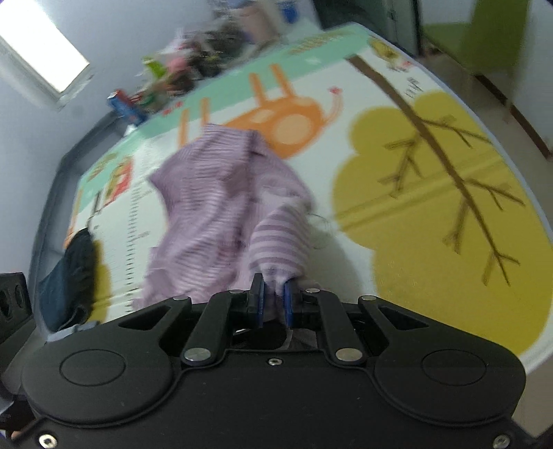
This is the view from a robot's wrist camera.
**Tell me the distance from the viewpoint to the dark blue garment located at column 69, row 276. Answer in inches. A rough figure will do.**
17

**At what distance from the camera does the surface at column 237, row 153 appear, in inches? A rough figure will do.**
17

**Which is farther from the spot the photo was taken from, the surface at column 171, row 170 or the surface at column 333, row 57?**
surface at column 333, row 57

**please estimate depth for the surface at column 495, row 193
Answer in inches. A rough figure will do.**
11

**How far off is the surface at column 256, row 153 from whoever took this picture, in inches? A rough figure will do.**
17

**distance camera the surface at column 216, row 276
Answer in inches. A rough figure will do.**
14

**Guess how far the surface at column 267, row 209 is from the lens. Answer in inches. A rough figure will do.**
15

